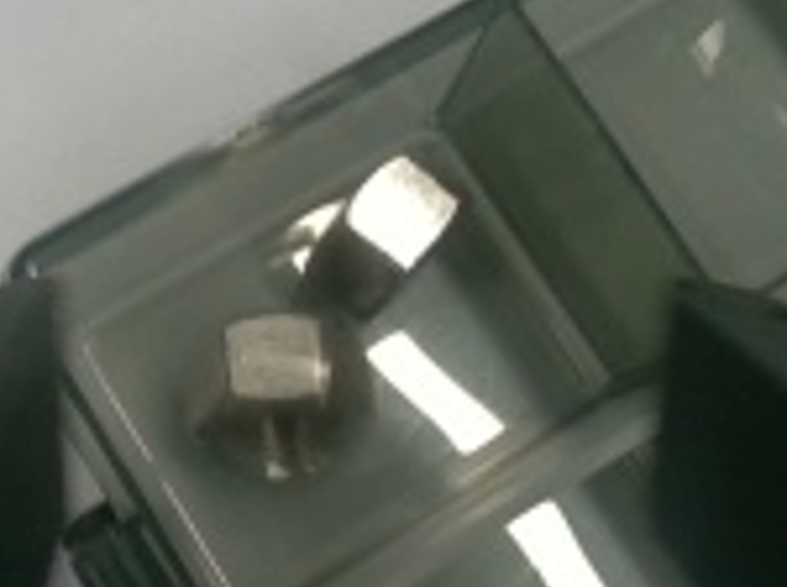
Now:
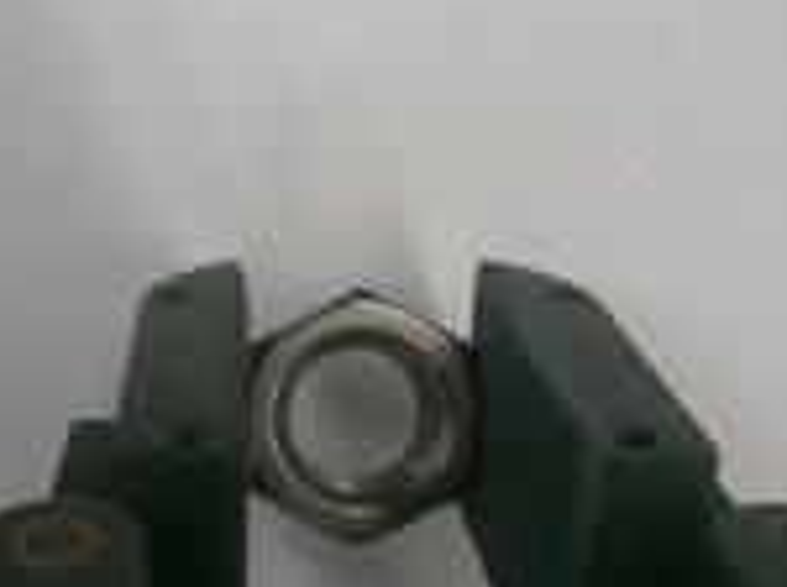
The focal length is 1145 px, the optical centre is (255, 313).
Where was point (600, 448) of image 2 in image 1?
on the gripper
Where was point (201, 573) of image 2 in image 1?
on the gripper
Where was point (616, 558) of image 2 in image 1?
on the gripper
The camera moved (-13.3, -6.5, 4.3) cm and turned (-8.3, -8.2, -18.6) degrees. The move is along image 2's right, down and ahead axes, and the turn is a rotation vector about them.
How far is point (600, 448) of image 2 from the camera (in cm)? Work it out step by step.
Same point in image 1: it moves with the camera, so can't triangulate
Depth ≈ 7.5 cm
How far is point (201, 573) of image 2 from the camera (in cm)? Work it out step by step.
Same point in image 1: it moves with the camera, so can't triangulate
Depth ≈ 7.7 cm
